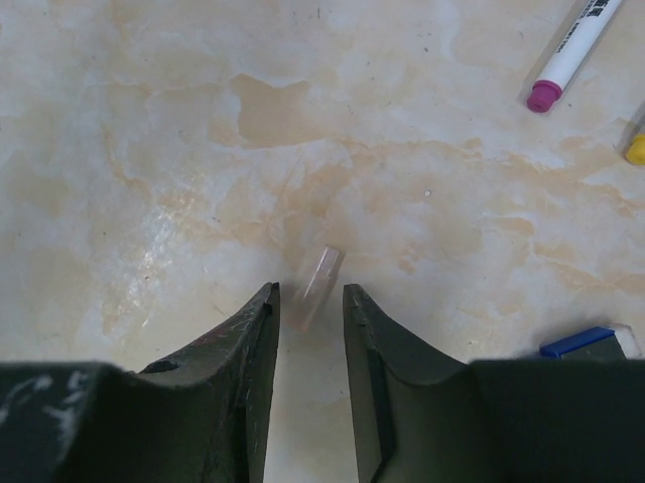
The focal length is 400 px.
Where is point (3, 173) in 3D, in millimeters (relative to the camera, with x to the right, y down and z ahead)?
(-131, -29, 160)

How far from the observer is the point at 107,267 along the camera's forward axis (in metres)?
0.157

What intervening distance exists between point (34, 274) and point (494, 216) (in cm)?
18.4

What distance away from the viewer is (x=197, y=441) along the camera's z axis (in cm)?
5.4

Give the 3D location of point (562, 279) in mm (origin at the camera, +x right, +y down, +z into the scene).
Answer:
(92, 13, 150)

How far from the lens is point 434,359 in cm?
8.4

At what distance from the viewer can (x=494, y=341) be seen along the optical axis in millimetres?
150

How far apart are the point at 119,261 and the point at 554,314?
17.1 centimetres

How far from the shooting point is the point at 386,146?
154mm

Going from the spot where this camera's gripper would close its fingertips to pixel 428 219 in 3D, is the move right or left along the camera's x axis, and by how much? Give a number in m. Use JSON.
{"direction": "right", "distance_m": 0.045}

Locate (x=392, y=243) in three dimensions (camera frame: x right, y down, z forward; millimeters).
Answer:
(27, -1, 153)

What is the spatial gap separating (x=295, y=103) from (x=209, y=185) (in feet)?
0.156

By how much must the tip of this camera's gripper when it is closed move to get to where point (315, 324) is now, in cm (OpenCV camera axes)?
(0.1, 1.1, 0.3)

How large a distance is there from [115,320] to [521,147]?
17.3 cm

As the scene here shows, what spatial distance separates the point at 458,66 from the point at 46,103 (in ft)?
0.548

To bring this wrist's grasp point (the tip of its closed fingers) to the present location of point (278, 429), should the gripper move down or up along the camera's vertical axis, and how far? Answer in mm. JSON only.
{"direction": "down", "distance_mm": 51}

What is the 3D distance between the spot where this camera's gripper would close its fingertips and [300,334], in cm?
1.6

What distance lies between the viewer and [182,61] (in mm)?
159

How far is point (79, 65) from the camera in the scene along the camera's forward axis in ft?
0.526

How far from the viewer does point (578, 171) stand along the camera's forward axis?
15.1 centimetres

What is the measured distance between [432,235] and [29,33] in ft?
0.604

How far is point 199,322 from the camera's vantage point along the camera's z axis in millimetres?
154
